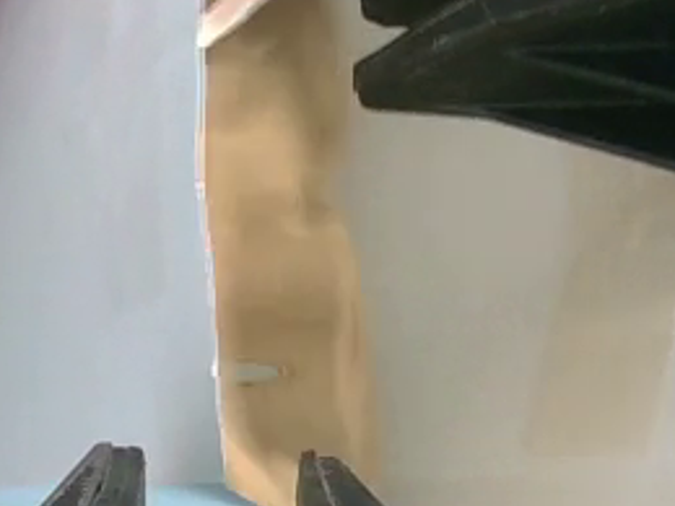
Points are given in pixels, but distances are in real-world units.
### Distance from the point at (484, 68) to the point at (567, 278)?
3.5in

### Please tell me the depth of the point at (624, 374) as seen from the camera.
10.5in

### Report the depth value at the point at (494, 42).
8.1in

